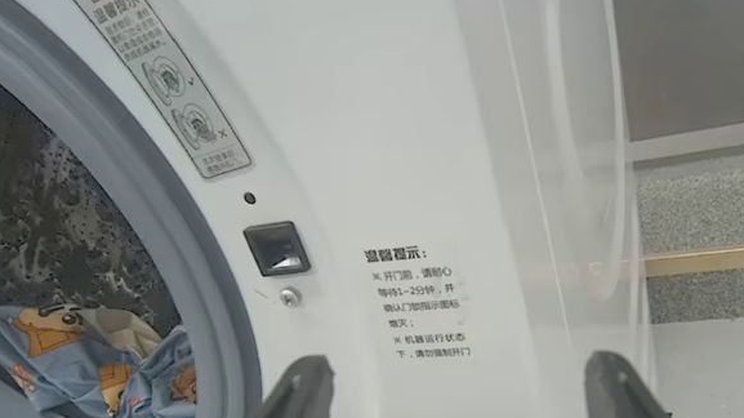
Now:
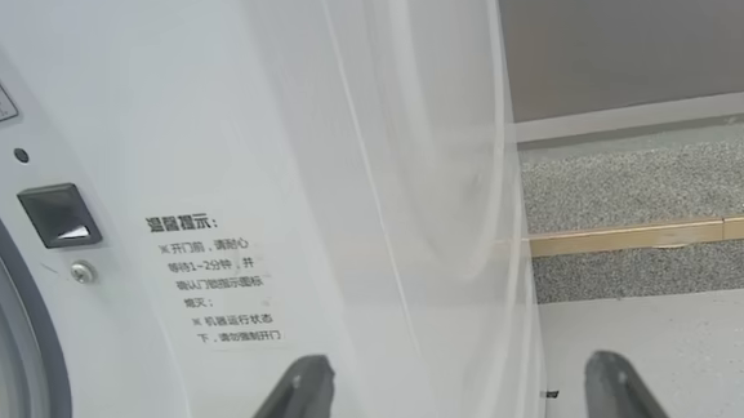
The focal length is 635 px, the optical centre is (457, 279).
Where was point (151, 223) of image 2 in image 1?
[368, 255]
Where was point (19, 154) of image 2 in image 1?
[248, 197]
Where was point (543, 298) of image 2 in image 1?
[654, 319]
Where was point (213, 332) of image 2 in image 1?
[410, 349]
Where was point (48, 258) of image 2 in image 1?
[261, 285]
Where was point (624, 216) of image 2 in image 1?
[737, 235]
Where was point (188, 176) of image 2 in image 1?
[404, 214]
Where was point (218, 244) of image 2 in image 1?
[425, 272]
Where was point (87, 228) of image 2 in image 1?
[298, 259]
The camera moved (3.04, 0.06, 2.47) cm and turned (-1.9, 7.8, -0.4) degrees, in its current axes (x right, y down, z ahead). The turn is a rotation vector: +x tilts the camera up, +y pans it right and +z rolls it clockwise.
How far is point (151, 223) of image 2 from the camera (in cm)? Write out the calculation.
In image 1: (368, 255)
Lens distortion: small
Corrected for the turn = (368, 255) rotated by (1.9, -7.8, 0.4) degrees = (278, 232)
Parallax in x = 278 - 151 = 127 px
Pixels from centre = 278 - 457 = -179 px
Depth = (focal length * move right - pixels from centre * move ahead) / parallax = (635 * 3.04 - (-179) * 2.47) / 127 = (1930.4 - (-442.13)) / 127 = 2372.53 / 127 = 18.7 cm
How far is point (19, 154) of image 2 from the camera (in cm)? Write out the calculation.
In image 1: (248, 197)
Lens distortion: small
Corrected for the turn = (248, 197) rotated by (1.9, -7.8, 0.4) degrees = (146, 168)
Parallax in x = 146 - 19 = 127 px
Pixels from centre = 146 - 457 = -311 px
Depth = (focal length * move right - pixels from centre * move ahead) / parallax = (635 * 3.04 - (-311) * 2.47) / 127 = (1930.4 - (-768.17)) / 127 = 2698.57 / 127 = 21.2 cm
